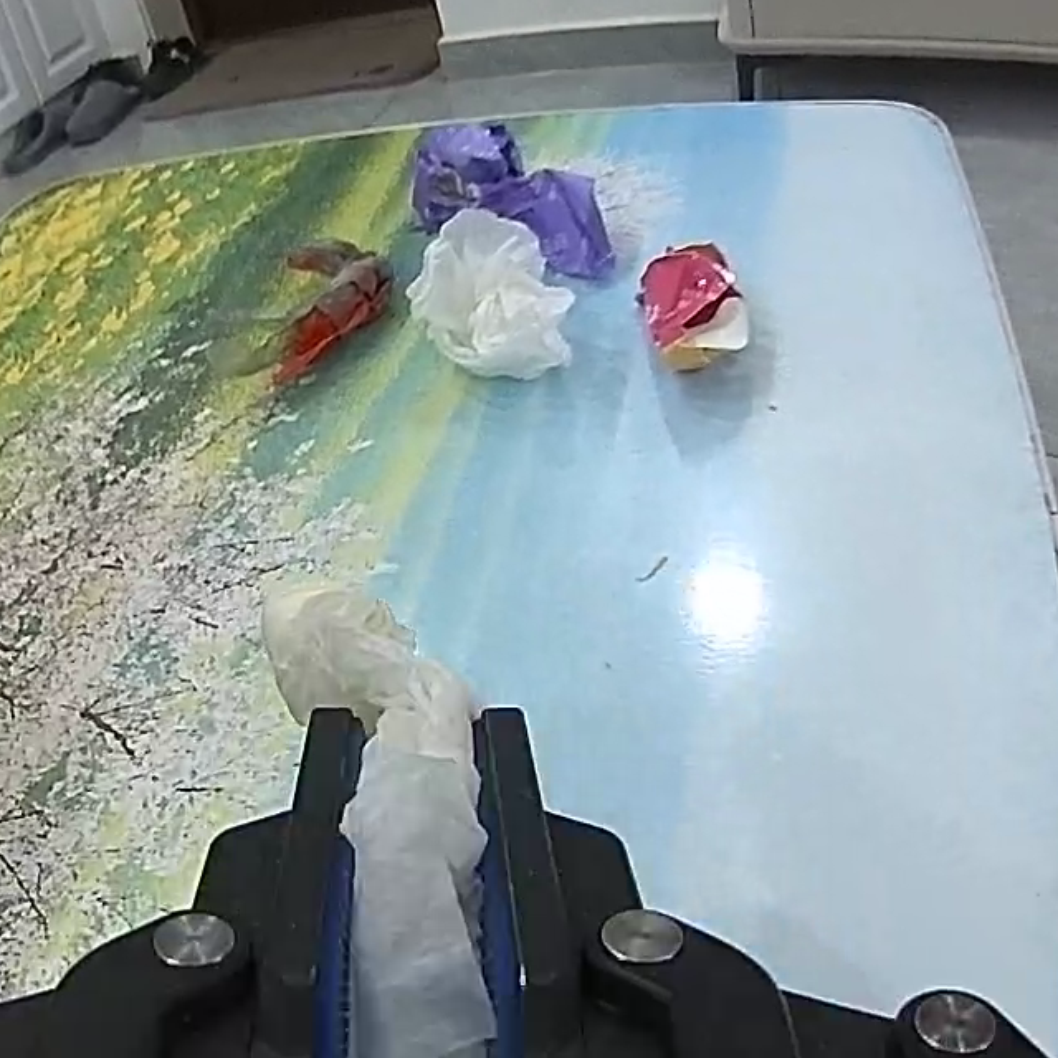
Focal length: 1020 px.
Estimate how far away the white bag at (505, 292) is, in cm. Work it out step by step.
Actual size ≈ 5.1 cm
Edges: (443, 355), (542, 256)
Size in pixels = √((542 - 443)² + (355 - 256)²) = 140 px
Distance from the camera = focal length · actual size / size in pixels = 1020 · 5.1 / 140 = 37.2 cm
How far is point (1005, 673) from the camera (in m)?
0.22
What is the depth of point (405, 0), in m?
2.53
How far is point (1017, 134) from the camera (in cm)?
136.6
